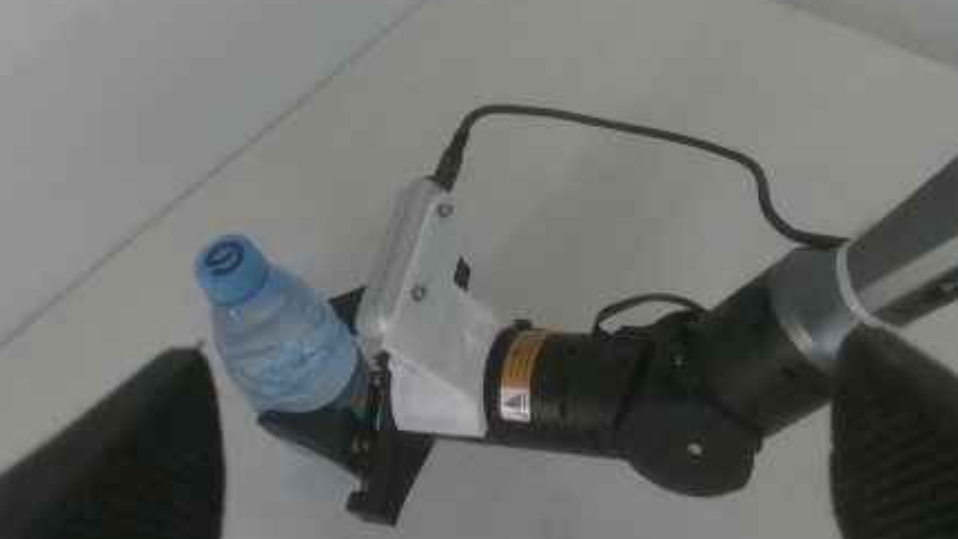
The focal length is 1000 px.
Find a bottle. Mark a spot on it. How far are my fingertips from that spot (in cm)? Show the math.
Where the fingertips would meet: at (526, 417), depth ≈ 11.9 cm
Bottle: at (287, 347), depth ≈ 48.5 cm
Forward = object depth − fingertip depth = 48.5 − 11.9 = 36.6 cm
Right of the fingertips ≈ -10.3 cm
Down from the fingertips ≈ 6.1 cm
Total distance = √(forward² + right² + down²) = √(36.6² + (-10.3)² + 6.1²) = 38.5 cm
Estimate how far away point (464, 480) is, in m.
0.586
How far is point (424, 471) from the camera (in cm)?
59.4
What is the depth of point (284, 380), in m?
0.494
